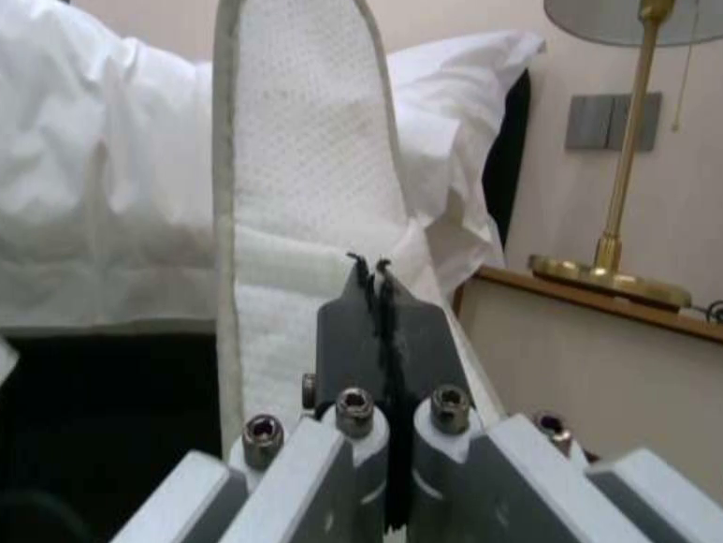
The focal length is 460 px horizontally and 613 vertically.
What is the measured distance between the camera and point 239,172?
0.169 m

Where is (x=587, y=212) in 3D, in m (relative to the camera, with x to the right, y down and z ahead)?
(0.499, -0.097, 1.042)

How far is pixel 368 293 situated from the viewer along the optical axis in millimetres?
129

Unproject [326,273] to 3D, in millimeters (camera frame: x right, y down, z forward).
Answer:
(-13, 1, 164)

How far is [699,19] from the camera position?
763 millimetres

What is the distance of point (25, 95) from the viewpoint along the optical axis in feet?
1.102

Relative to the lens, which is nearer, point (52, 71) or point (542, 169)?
point (52, 71)

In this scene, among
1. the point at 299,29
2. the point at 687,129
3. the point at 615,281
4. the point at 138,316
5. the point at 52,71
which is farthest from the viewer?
the point at 687,129

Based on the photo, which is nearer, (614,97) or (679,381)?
(679,381)

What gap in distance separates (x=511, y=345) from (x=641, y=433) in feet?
0.603

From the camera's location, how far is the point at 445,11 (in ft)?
4.270

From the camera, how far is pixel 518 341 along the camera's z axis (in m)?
0.698

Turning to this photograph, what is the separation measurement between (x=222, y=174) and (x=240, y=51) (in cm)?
4.3

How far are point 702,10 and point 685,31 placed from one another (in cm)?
4.6

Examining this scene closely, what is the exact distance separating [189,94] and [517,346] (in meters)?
0.526

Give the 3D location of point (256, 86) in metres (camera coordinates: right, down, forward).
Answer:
(-0.042, -0.056, 0.181)

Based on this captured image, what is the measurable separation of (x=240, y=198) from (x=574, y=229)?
103.1 cm

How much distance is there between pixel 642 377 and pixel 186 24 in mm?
2085

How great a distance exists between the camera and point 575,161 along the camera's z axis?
1070 mm

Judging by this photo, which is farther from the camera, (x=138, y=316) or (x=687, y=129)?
(x=687, y=129)

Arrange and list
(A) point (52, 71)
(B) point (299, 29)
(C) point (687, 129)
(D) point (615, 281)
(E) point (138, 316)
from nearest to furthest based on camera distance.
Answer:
(B) point (299, 29), (A) point (52, 71), (E) point (138, 316), (D) point (615, 281), (C) point (687, 129)

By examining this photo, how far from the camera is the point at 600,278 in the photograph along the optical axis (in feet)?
2.218

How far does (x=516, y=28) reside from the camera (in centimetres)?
117.1
